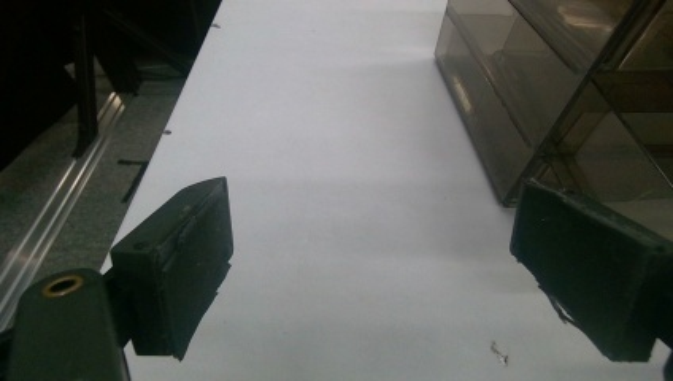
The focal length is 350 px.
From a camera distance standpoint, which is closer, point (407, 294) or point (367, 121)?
point (407, 294)

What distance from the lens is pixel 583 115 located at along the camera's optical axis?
12.1 cm

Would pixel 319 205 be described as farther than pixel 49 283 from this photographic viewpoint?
Yes

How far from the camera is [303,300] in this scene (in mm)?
136

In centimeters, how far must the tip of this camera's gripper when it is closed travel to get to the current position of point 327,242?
4.9

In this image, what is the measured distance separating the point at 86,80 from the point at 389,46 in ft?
3.950

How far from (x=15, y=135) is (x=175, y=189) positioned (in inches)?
47.94

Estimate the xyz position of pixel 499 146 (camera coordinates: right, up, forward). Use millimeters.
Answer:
(79, 21, 167)

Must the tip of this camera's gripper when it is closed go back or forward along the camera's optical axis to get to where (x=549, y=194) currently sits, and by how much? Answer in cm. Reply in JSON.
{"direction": "back", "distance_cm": 2.7}

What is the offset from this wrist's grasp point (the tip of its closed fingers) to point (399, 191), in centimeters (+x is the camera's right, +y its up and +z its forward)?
(2.2, 0.2, 6.2)

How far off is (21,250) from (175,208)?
1.179 m

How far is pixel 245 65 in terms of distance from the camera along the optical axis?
0.243m

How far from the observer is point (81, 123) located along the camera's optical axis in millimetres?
1118

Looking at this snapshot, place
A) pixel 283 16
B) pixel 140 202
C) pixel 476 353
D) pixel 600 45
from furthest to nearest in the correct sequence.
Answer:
pixel 283 16 → pixel 140 202 → pixel 476 353 → pixel 600 45

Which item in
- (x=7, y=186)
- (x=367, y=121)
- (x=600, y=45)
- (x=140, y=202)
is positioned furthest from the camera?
(x=7, y=186)

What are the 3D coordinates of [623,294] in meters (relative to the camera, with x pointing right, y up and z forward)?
(0.055, -0.020, 0.066)

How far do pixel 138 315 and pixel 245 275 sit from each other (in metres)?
0.078

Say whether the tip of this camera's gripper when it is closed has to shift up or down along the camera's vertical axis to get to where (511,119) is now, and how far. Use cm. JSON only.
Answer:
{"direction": "up", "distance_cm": 3.4}

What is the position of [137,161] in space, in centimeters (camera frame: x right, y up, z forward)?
(-66.0, 9.8, 113.4)

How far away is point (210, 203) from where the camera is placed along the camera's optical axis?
8.3 centimetres

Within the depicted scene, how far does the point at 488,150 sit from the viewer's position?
0.583 feet

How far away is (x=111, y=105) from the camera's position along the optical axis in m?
1.308

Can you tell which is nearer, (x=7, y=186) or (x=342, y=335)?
(x=342, y=335)

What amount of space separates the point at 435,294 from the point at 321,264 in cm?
4.8

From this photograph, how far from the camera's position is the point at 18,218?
3.213 ft

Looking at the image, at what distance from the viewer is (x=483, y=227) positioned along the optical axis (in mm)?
161
